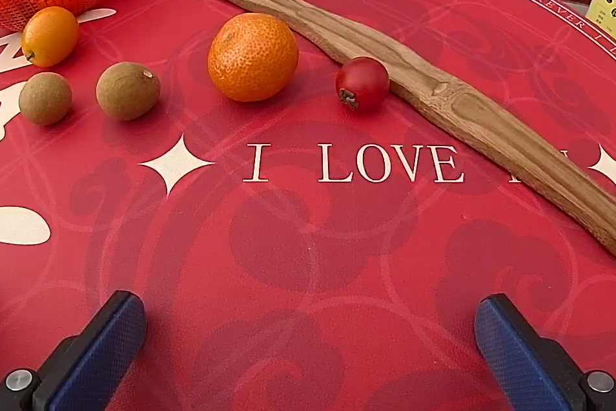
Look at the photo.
**If the green-brown fruit at [128, 88] is towed to the left on screen, is it being pulled toward the red fruit at [361, 82]?**
No

**If the green-brown fruit at [128, 88] is nudged a bit to the right in the camera view, does the horizontal gap between it and the red fruit at [361, 82] shrink?**
Yes

